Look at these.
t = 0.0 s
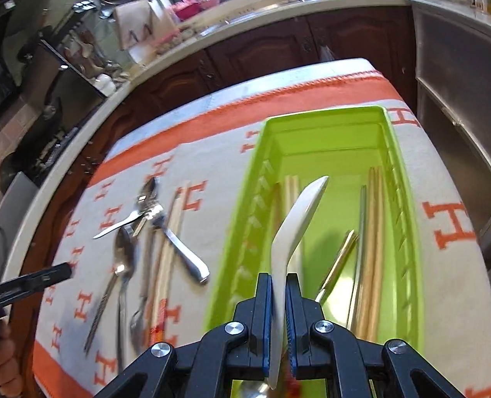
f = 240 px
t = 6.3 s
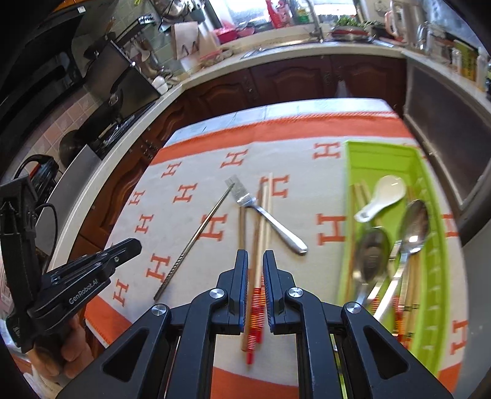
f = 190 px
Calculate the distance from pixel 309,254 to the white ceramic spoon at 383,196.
12.2 cm
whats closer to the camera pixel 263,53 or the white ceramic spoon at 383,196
The white ceramic spoon at 383,196
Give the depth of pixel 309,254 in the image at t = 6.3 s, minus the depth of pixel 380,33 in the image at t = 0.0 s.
-37.6 cm
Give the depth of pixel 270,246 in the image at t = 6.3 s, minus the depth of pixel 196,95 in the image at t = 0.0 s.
-65.8 cm
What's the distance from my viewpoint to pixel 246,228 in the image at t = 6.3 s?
25.7 cm
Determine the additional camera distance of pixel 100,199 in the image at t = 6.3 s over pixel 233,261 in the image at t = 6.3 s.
19.8 cm
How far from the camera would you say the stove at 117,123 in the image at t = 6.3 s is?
62.8 cm
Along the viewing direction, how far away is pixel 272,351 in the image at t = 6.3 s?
15.5 cm
